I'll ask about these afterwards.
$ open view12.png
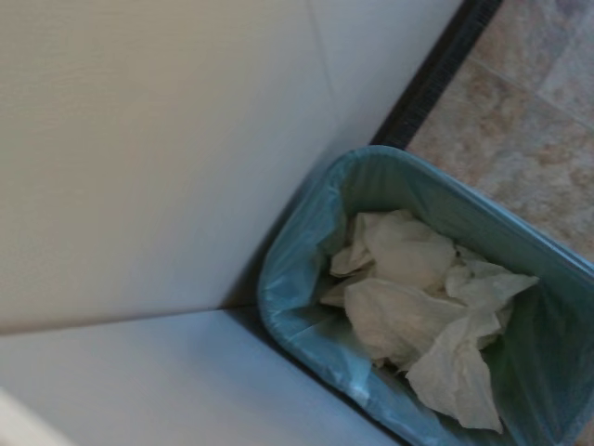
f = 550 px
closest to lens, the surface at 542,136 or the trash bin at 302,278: The trash bin at 302,278
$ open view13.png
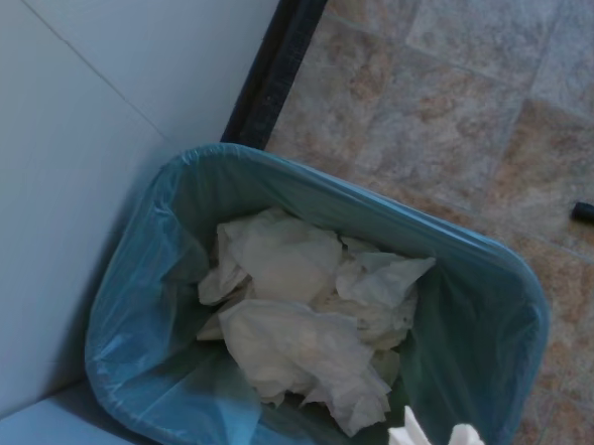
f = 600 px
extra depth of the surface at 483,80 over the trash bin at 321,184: 56.8cm
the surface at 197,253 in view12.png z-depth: 54.8cm
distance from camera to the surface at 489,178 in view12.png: 127.4cm
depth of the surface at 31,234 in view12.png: 30.1cm
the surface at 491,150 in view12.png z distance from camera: 128.2cm
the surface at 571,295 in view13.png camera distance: 116.0cm
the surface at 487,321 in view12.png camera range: 87.2cm
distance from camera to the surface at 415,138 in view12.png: 130.1cm
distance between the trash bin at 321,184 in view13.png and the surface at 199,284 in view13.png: 30.2cm
